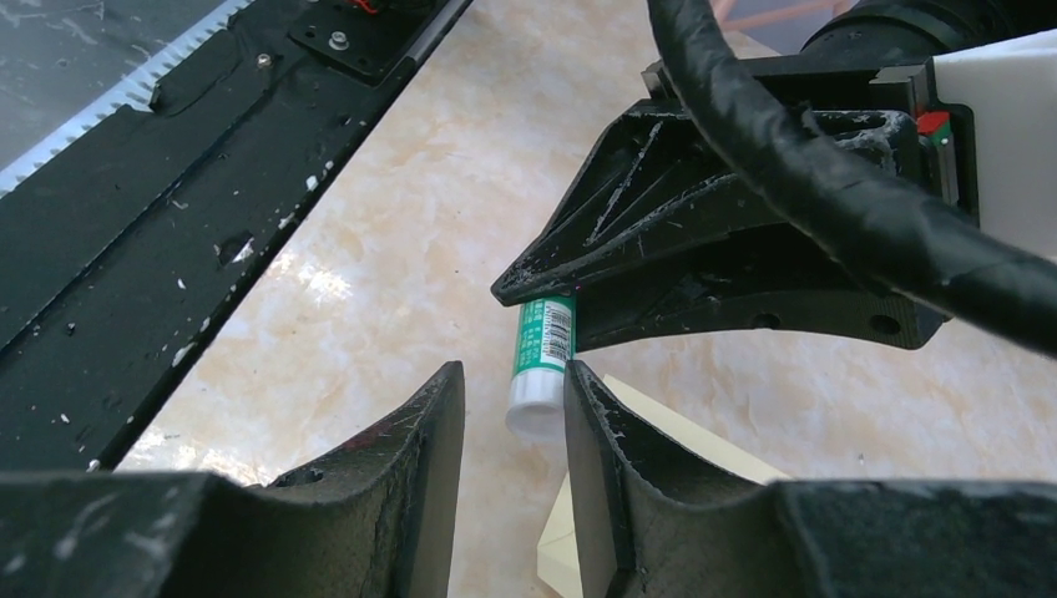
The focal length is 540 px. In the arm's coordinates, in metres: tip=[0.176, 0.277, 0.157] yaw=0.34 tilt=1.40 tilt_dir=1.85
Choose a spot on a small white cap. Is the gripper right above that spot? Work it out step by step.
Small white cap: pixel (534, 414)
Spot straight below the gripper: (510, 381)
Offset right in the image ~ 0.008 m
Offset up in the image ~ -0.008 m
Image right, in the arm's axes = (cos(yaw), sin(yaw)) = (cos(0.34), sin(0.34)) = (0.943, 0.333)
Image up, in the arm's axes = (-sin(yaw), cos(yaw)) = (-0.333, 0.943)
Move = offset right * image right + offset up * image up = 0.008 * (0.943, 0.333) + (-0.008) * (-0.333, 0.943) = (0.010, -0.005) m
Goal = tip + move = (0.176, 0.277) + (0.010, -0.005) = (0.186, 0.272) m
Distance to move = sqrt(0.010**2 + (-0.005)**2) = 0.011 m
Lined up (within 0.02 m)? 0.011 < 0.02, so yes
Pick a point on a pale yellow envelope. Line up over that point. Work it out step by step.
Pale yellow envelope: pixel (556, 548)
Spot straight below the gripper: (510, 381)
Offset right in the image ~ 0.073 m
Offset up in the image ~ -0.029 m
Image right, in the arm's axes = (cos(yaw), sin(yaw)) = (cos(0.34), sin(0.34)) = (0.943, 0.333)
Image up, in the arm's axes = (-sin(yaw), cos(yaw)) = (-0.333, 0.943)
Move = offset right * image right + offset up * image up = 0.073 * (0.943, 0.333) + (-0.029) * (-0.333, 0.943) = (0.078, -0.003) m
Goal = tip + move = (0.176, 0.277) + (0.078, -0.003) = (0.254, 0.274) m
Distance to move = sqrt(0.078**2 + (-0.003)**2) = 0.078 m
Lined up to begin with (within 0.02 m)? 0.078 >= 0.02, so no
